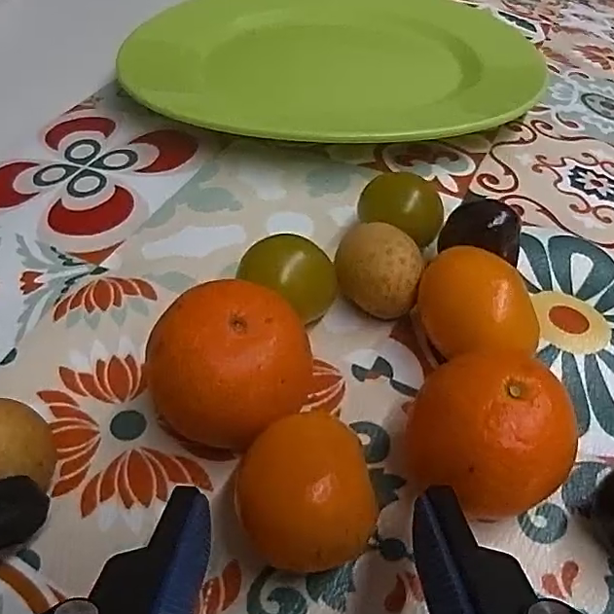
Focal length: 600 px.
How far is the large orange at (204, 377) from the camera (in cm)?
13.8
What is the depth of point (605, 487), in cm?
12.6
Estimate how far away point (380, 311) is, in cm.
16.8
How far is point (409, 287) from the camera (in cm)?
16.4
